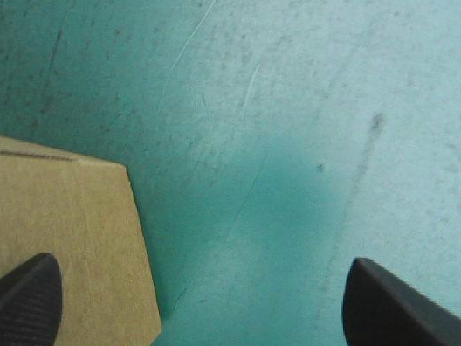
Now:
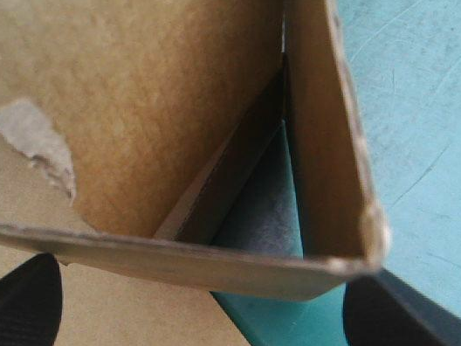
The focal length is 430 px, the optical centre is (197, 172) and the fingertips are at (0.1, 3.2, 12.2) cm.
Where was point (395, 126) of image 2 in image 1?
[218, 147]
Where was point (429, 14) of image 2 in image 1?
[219, 26]
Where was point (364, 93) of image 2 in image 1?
[184, 123]
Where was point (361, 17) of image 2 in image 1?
[159, 46]
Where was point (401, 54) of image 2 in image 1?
[205, 75]
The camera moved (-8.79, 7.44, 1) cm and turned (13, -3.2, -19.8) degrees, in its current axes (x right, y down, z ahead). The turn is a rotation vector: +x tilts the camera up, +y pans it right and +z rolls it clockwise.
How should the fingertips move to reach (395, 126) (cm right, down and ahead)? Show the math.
Match in image 1: (218, 147)
Lens distortion: small
Corrected for the turn = (218, 147) rotated by (-13, 3.2, 19.8) degrees = (233, 256)
Shift in x = 233 − 395 = -162 px
Pixels from centre = 233 − 197 = 36 px
Depth = (focal length × move right − pixels from centre × move ahead) / shift = (430 × (-8.79) − 36 × 1) / (-162) = (-3779.7 − 36) / (-162) = -3815.7 / (-162) = 23.6 cm
Right of the camera ≈ 10.7 cm
Down from the camera ≈ -2.5 cm
From the fingertips = (right, down, depth) − fingertips = (10.7, -2.5, 23.6) − (0.1, 3.2, 12.2) = (10.6, -5.7, 11.4) cm
Between the fingers? no
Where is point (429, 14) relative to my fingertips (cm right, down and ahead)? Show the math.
Match in image 1: (219, 26)
Lens distortion: small
Corrected for the turn = (219, 26) rotated by (-13, 3.2, 19.8) degrees = (271, 145)
Shift in x = 271 − 429 = -158 px
Pixels from centre = 271 − 197 = 74 px
Depth = (focal length × move right − pixels from centre × move ahead) / shift = (430 × (-8.79) − 74 × 1) / (-158) = (-3779.7 − 74) / (-158) = -3853.7 / (-158) = 24.4 cm
Right of the camera ≈ 13.0 cm
Down from the camera ≈ -8.9 cm
From the fingertips = (right, down, depth) − fingertips = (13.0, -8.9, 24.4) − (0.1, 3.2, 12.2) = (12.9, -12.1, 12.2) cm
Between the fingers? no
